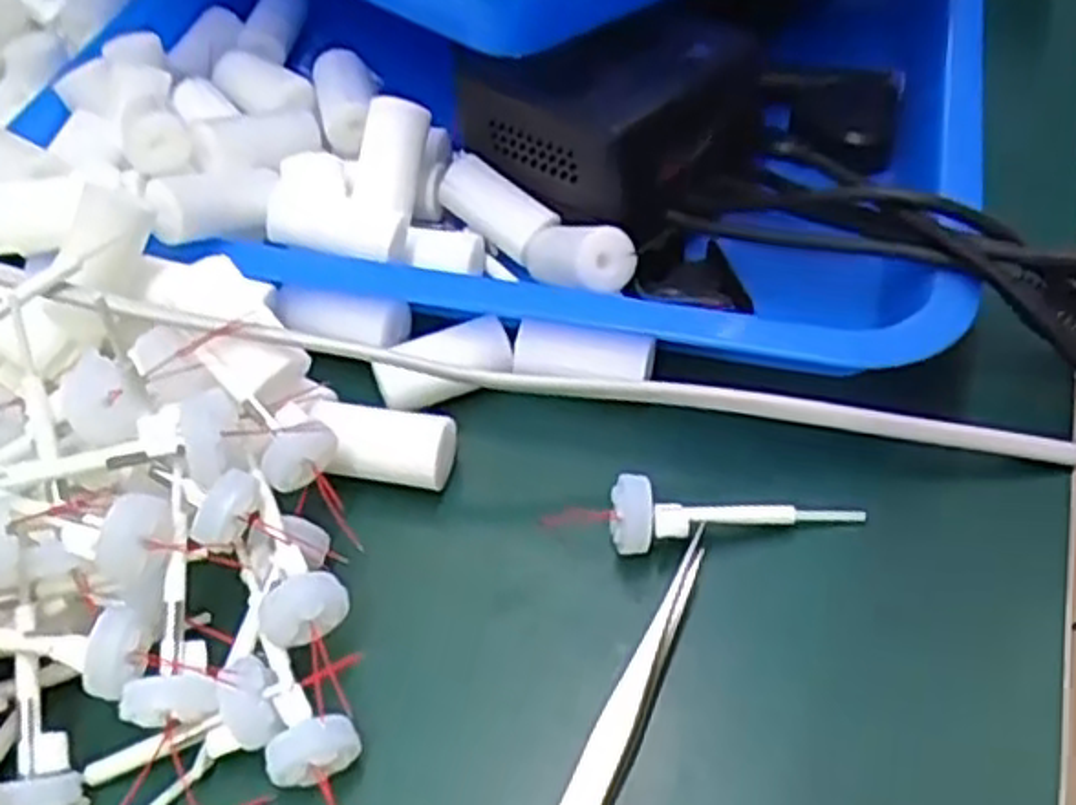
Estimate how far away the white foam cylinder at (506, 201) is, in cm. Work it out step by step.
Edges: (455, 154), (552, 225)
Real span ≈ 4.0 cm
Span in pixels = √((552 - 455)² + (225 - 154)²) = 120 px
Focal length ≈ 1070 px
Depth = focal length · real span / span in pixels = 1070 · 4.0 / 120 = 35.7 cm
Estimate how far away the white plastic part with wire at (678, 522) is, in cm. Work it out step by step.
Edges: (597, 513), (867, 513)
Real span ≈ 7.1 cm
Span in pixels = 867 - 597 = 270 px
Depth = focal length · real span / span in pixels = 1070 · 7.1 / 270 = 28.1 cm
